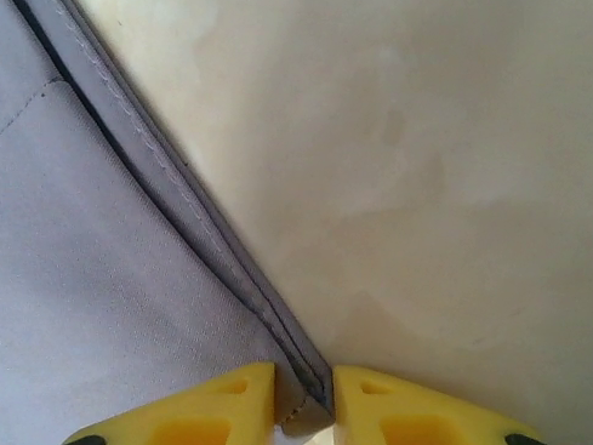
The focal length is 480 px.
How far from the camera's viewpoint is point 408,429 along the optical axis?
73mm

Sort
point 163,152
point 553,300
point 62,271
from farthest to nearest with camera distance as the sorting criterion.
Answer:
point 62,271, point 163,152, point 553,300

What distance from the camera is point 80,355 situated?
12.4 centimetres

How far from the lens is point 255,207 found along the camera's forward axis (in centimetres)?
8.8

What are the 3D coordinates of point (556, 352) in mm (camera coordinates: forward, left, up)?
(70, -38, -19)

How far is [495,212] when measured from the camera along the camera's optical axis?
0.220ft

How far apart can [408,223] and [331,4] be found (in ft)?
0.11

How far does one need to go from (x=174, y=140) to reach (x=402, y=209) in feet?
0.15

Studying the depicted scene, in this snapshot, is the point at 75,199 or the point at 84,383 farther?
the point at 84,383

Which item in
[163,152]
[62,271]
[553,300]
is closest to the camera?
[553,300]

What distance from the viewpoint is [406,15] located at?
0.210 feet

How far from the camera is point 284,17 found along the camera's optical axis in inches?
2.87

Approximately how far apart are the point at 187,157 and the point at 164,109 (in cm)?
1.0

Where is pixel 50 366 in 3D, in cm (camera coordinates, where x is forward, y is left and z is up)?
(13.5, 6.9, -4.0)

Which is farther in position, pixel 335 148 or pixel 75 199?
pixel 75 199

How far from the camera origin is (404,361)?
0.08m

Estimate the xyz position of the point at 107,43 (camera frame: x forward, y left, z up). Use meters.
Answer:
(0.092, 0.037, 0.035)

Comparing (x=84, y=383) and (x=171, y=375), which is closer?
(x=171, y=375)

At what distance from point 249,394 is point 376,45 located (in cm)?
5.7

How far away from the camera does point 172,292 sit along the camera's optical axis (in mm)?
98

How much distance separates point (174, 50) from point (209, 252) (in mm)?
38

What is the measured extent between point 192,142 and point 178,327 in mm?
39

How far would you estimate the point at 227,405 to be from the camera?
0.242 feet
